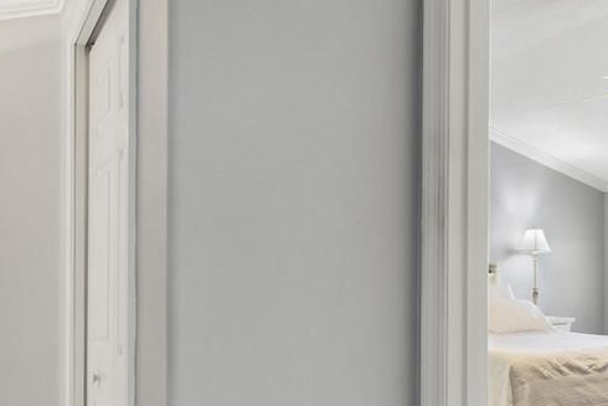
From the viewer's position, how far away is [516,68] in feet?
17.8

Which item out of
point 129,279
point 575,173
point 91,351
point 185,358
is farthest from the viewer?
point 575,173

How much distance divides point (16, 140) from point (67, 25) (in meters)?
0.49

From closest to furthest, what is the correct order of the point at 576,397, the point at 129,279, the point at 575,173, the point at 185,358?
the point at 185,358, the point at 129,279, the point at 576,397, the point at 575,173

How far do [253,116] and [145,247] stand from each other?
0.35m

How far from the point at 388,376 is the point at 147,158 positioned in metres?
0.70

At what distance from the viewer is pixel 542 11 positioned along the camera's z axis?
14.5ft

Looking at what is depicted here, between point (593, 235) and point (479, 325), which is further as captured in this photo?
point (593, 235)

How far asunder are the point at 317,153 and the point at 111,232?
824 millimetres

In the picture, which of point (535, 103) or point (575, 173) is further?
point (575, 173)

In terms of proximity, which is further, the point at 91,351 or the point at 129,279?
the point at 91,351

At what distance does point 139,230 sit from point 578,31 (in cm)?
419

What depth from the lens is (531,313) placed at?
231 inches

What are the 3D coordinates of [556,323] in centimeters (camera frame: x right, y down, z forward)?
(269, 130, 699)

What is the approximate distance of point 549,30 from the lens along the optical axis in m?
4.72

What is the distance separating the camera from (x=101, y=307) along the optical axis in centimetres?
205

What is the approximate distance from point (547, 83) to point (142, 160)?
4.97 metres

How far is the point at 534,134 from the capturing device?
23.1 feet

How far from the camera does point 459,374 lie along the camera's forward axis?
4.62ft

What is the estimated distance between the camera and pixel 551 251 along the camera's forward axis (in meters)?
7.53

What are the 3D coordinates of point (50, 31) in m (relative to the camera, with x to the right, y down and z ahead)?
(-0.99, -0.66, 2.61)

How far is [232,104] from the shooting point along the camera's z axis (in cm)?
130

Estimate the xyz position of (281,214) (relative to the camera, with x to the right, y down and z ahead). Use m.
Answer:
(-0.05, 0.03, 1.33)
